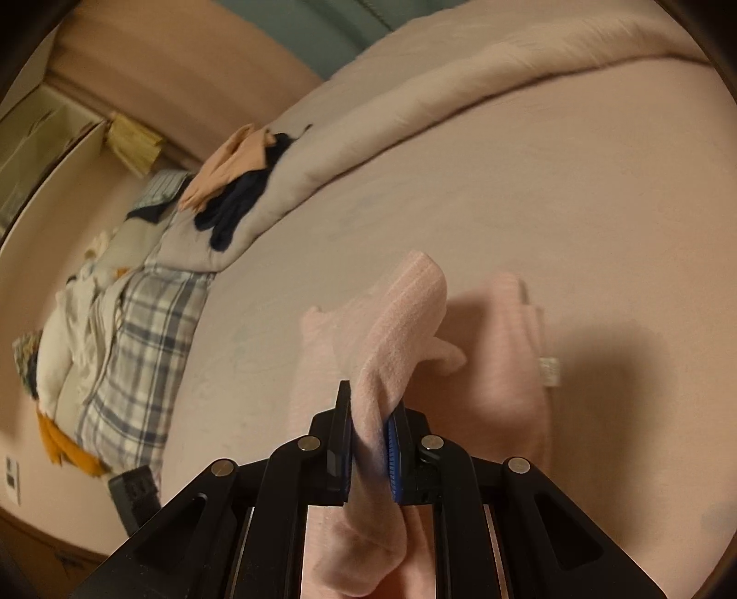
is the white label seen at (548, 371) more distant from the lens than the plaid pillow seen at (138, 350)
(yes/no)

no

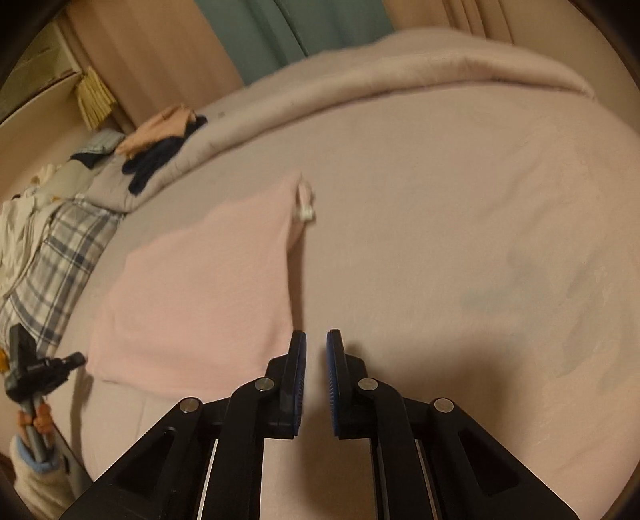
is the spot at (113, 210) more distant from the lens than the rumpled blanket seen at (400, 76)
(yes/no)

yes

